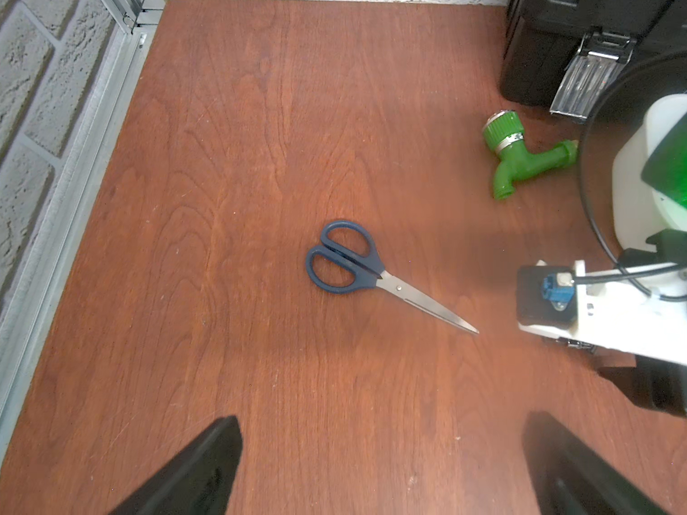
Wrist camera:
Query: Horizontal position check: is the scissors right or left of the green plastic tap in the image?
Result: left
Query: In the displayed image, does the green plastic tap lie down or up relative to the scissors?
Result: up
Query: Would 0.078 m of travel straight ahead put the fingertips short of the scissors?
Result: yes
